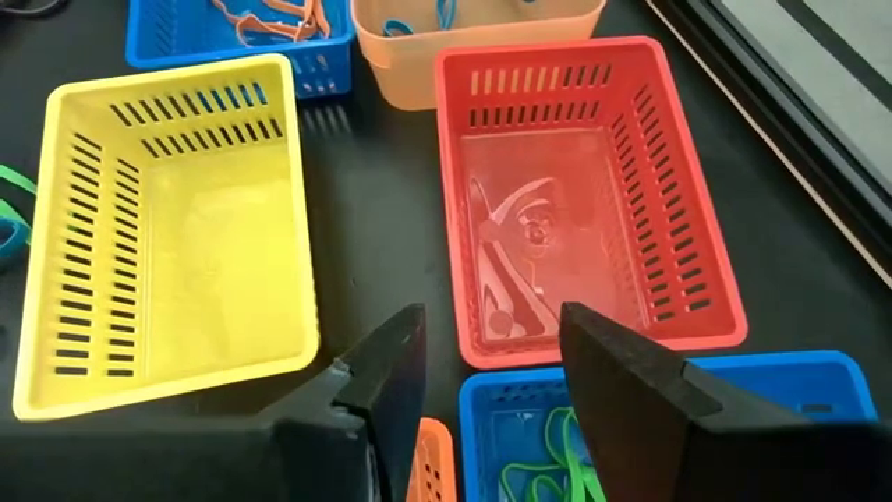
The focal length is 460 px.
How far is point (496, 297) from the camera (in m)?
0.236
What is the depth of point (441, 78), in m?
0.214
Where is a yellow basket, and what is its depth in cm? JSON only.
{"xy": [172, 299], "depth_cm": 23.4}
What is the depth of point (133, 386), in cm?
21.2
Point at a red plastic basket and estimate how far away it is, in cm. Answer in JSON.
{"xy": [580, 216], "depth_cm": 25.1}
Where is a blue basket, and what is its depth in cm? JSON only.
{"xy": [181, 32], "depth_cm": 26.3}
